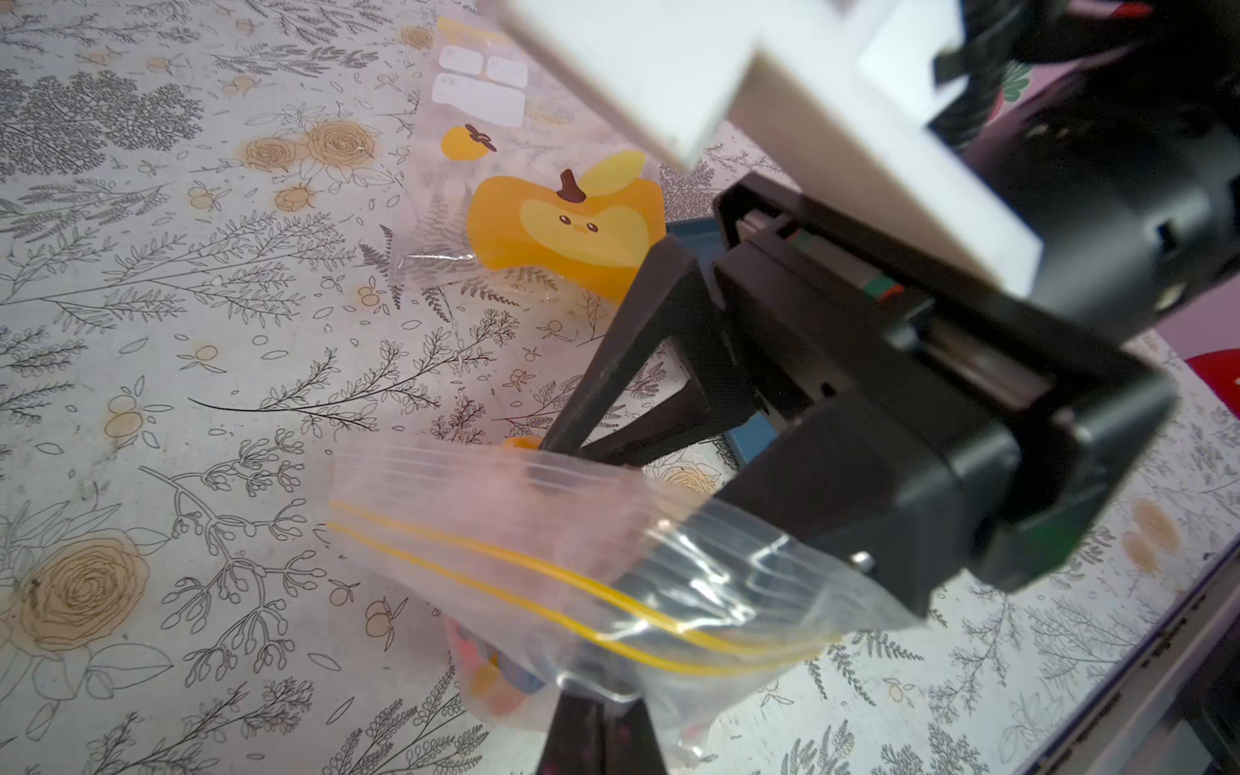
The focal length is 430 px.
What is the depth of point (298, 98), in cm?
30.0
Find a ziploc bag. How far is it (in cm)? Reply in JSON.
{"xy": [531, 189], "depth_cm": 26.6}
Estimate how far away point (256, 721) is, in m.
0.162
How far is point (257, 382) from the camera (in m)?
0.214
